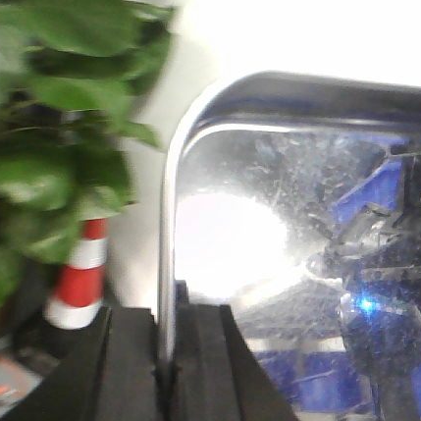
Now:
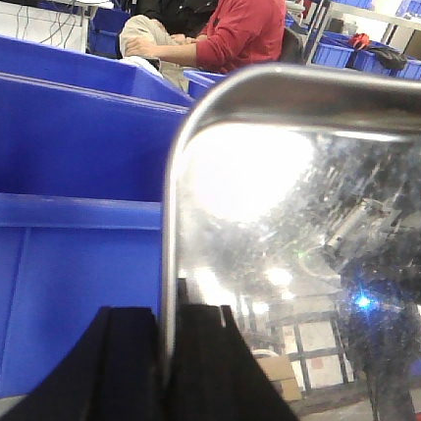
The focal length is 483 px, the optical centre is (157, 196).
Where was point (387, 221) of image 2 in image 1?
[387, 223]
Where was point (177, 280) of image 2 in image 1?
[176, 282]
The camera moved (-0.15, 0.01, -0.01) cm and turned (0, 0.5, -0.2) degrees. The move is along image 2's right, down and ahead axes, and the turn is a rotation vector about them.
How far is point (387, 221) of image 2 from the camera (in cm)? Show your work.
In image 1: (387, 223)
Lens distortion: small
Corrected for the turn = (387, 223) rotated by (0, -0.5, 0.2) degrees = (382, 224)
Disparity in x = 382 - 387 = -5 px, too small to triangulate
Estimated depth ≈ 18.9 cm
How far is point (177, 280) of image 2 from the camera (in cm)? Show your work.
In image 1: (176, 282)
Lens distortion: small
Corrected for the turn = (176, 282) rotated by (0, -0.5, 0.2) degrees = (171, 282)
Disparity in x = 171 - 177 = -6 px, too small to triangulate
Estimated depth ≈ 12.1 cm
